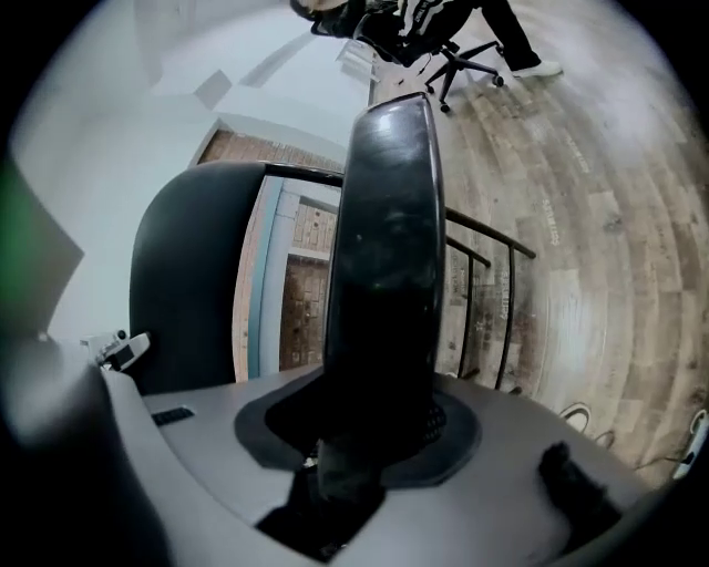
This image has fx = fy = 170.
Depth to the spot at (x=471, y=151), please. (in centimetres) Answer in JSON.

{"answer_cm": 63.3}

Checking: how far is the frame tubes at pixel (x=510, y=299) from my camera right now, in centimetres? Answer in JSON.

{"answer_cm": 47.1}

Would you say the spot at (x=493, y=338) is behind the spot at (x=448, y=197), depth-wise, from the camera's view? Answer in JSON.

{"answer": false}

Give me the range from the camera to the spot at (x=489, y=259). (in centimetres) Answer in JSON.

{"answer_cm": 57.7}

